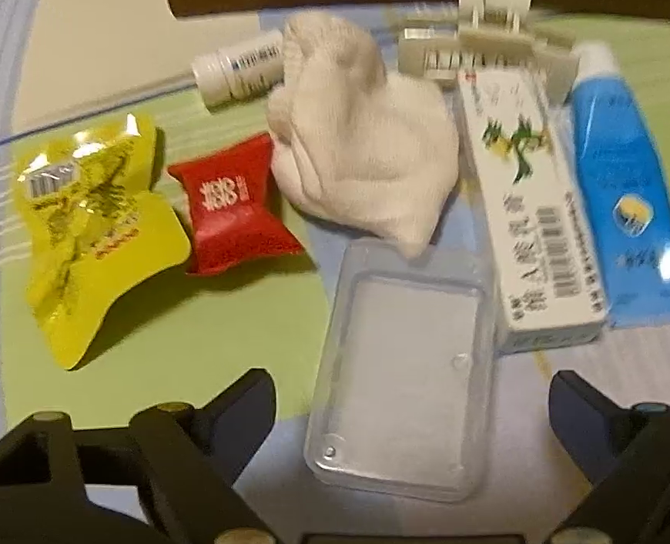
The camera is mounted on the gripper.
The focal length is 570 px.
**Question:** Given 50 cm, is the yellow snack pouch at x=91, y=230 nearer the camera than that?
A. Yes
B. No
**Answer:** A

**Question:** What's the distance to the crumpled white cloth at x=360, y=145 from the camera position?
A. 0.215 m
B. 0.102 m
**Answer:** A

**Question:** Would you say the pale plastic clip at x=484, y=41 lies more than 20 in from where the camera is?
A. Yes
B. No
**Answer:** B

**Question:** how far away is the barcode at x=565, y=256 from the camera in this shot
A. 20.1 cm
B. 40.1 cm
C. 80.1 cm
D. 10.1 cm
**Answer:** A

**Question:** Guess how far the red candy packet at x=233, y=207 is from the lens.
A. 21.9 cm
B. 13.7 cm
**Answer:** A

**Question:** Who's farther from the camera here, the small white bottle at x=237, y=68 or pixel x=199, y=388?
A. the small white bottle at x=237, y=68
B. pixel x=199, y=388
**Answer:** A

